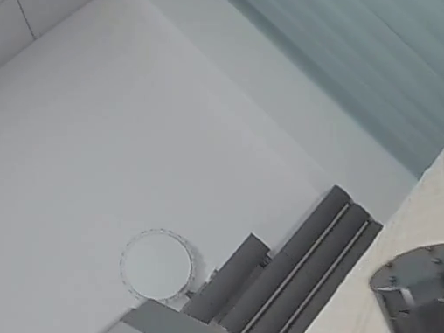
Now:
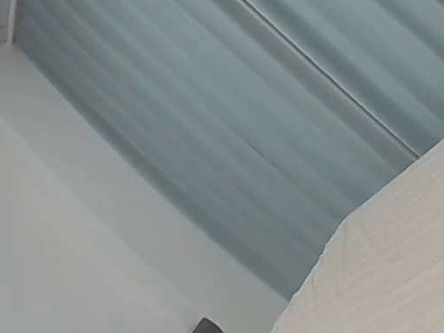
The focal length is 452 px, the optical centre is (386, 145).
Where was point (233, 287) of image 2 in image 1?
[365, 159]
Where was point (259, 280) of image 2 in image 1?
[390, 154]
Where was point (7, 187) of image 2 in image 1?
[155, 64]
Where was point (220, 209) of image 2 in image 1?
[355, 85]
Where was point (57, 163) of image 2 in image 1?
[202, 40]
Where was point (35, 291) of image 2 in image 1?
[183, 156]
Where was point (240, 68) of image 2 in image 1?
out of view
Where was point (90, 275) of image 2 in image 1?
[233, 142]
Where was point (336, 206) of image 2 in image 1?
out of view
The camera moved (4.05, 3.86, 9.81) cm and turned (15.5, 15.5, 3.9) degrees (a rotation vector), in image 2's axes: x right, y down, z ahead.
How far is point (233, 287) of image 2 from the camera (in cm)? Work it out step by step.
Same point in image 1: (365, 159)
Lens distortion: too large to triangulate
Estimated depth ≈ 287.5 cm
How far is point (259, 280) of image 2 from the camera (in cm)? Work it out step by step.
Same point in image 1: (390, 154)
Lens distortion: too large to triangulate
Estimated depth ≈ 302.8 cm
